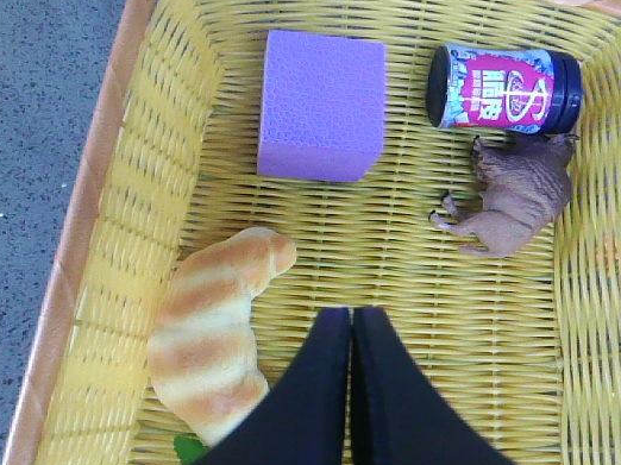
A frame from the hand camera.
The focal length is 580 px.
Q: need width of the purple cube
(Unit: cm) Leave out the unit.
A: 6.1
Q: What distance is there between the purple cube at pixel [324, 92] and the yellow basket at pixel [562, 346]? (Unit: cm) Leave out the unit.
A: 19.0
